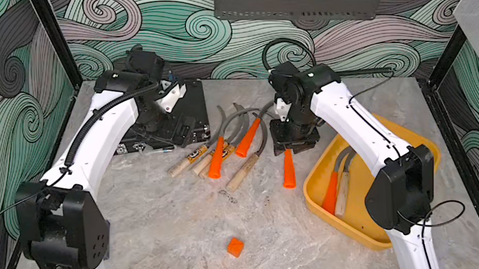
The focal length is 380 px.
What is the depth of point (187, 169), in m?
1.022
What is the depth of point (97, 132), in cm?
53.8
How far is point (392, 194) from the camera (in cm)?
55.8
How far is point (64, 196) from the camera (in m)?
0.480
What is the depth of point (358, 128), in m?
0.622
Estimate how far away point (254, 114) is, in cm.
115.4
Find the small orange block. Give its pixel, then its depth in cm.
(235, 247), 86.4 cm
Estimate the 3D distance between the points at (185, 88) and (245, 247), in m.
0.401
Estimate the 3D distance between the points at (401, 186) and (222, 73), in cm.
80.2
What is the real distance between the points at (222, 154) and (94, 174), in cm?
54.4
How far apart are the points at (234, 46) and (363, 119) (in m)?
0.647
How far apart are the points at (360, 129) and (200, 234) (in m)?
0.489
